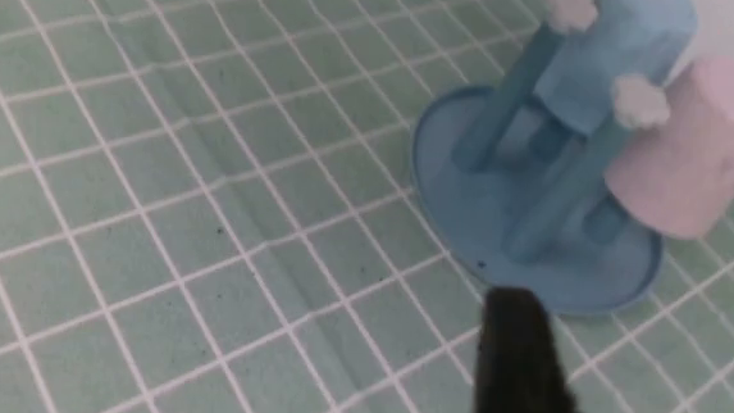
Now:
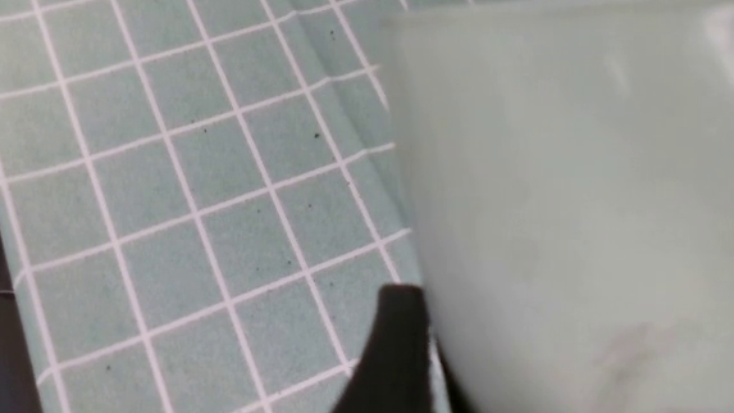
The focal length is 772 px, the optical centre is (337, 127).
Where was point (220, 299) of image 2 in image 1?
[140, 392]
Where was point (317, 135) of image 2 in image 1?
[219, 230]
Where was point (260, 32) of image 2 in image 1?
[156, 137]
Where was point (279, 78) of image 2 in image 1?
[178, 179]
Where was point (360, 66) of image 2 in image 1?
[253, 167]
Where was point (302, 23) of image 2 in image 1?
[197, 130]
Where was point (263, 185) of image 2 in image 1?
[172, 278]
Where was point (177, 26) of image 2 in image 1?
[72, 131]
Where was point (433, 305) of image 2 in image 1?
moved
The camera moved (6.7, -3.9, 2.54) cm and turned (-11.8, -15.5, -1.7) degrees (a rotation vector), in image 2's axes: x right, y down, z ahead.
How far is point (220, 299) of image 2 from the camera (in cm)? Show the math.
Match in image 1: (140, 392)
Lens distortion: small
With the camera's turn undone = (140, 392) rotated by (11.8, 15.5, 1.7) degrees = (353, 215)
Parallax in x = 353 - 220 = 133 px
Pixels from centre = 353 - 337 = 16 px
Depth = (focal length · move right - pixels from centre · move ahead) / parallax = (772 · 6.7 - 16 · 2.54) / 133 = (5172.4 - 40.64) / 133 = 5131.76 / 133 = 38.6 cm
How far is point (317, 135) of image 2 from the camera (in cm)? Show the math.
Match in image 1: (219, 230)
Lens distortion: small
With the camera's turn undone = (219, 230) rotated by (11.8, 15.5, 1.7) degrees = (429, 69)
Parallax in x = 429 - 317 = 112 px
Pixels from centre = 429 - 337 = 92 px
Depth = (focal length · move right - pixels from centre · move ahead) / parallax = (772 · 6.7 - 92 · 2.54) / 112 = (5172.4 - 233.68) / 112 = 4938.72 / 112 = 44.1 cm
